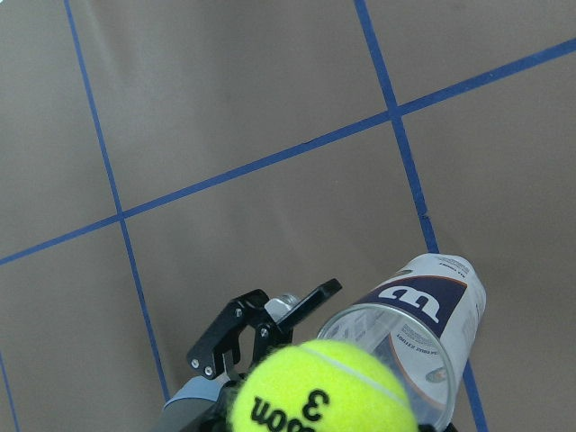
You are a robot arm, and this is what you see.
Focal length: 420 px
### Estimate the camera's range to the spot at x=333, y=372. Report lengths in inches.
Approx. 5.0 inches

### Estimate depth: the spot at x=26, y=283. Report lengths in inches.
Approx. 28.2 inches

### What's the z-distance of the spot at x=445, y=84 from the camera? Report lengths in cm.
Approx. 38.2 centimeters

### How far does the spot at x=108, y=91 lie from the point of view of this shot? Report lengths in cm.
Approx. 58.2 centimeters

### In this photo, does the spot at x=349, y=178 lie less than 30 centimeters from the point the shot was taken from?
No

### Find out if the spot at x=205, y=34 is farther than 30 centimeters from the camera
Yes

